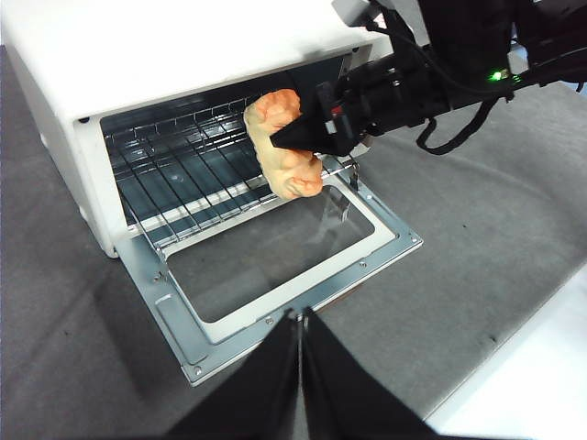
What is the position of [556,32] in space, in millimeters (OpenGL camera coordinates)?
(168, 124, -273)

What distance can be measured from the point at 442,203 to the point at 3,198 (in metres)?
0.545

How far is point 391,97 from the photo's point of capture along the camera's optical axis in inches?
13.39

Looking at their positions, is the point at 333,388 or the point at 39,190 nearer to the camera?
the point at 333,388

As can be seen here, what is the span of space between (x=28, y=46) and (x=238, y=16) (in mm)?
177

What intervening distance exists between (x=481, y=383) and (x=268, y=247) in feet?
0.871

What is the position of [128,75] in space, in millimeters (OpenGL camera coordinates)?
(-128, 109, -313)

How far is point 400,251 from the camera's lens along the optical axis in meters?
0.464

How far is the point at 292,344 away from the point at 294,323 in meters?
0.012

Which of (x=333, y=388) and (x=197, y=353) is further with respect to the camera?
(x=197, y=353)

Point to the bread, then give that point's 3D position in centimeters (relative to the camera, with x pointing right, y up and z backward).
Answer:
(280, 151), at (-1.9, 6.5, -39.0)

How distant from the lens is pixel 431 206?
57.4cm

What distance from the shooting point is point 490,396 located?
0.417 metres

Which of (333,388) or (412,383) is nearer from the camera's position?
(333,388)

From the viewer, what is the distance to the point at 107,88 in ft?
0.985

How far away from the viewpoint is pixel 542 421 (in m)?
0.409

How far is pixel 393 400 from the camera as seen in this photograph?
74 millimetres

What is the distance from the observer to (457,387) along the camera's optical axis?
16.48 inches
